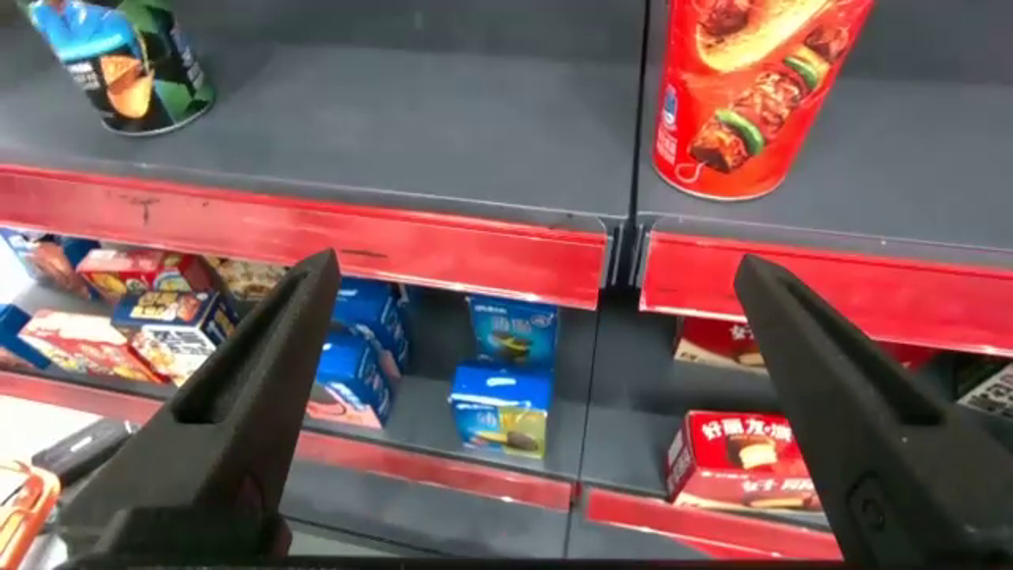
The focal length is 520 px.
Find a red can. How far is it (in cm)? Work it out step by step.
Pixel: (744, 95)
Endpoints: (660, 87), (822, 102)
Apparent span = sqrt((822 - 660)^2 + (102 - 87)^2) = 163 px
Real span: about 6.5 cm
Distance = focal length * real span / apparent span = 520 * 6.5 / 163 = 20.7 cm
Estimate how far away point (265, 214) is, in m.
0.275
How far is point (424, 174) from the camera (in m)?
0.271
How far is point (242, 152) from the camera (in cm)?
29.3
